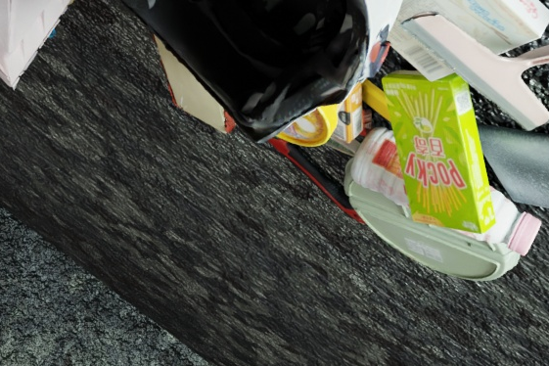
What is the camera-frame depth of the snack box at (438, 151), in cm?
85.5
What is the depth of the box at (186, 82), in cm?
102.4
